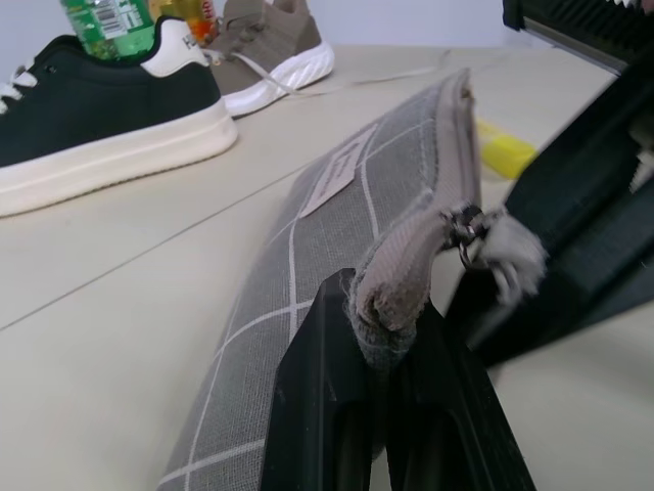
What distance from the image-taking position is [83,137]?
30.4 centimetres

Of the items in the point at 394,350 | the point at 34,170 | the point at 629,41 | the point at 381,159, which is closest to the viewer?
the point at 394,350

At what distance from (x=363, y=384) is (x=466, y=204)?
0.137 feet

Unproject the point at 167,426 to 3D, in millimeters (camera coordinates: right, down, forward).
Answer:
(-55, 62, 139)

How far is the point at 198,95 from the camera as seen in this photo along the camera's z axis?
0.33m

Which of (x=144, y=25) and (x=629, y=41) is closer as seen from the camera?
(x=629, y=41)

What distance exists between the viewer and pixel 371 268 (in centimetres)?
6.4

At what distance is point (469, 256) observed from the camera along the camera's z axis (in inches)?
2.94

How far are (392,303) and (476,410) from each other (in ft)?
0.06

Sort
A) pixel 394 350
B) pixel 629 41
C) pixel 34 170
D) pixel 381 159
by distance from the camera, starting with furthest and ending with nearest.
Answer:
pixel 34 170, pixel 381 159, pixel 629 41, pixel 394 350

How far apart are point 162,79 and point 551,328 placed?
1.073ft

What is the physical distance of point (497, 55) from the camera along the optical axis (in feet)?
1.68

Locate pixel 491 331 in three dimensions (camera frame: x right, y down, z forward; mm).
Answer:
(30, 15, 73)

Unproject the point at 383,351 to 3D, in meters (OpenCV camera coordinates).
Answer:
(0.009, 0.016, 0.062)

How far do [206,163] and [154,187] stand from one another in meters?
0.05

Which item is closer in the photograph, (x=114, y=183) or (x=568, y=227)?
(x=568, y=227)

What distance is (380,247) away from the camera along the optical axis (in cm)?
6.7

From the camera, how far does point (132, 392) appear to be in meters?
0.15

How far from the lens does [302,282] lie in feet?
0.40

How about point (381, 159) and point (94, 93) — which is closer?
point (381, 159)

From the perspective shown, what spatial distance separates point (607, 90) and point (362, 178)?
71 millimetres

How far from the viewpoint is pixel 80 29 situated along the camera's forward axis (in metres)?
0.30

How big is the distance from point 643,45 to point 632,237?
0.05 m
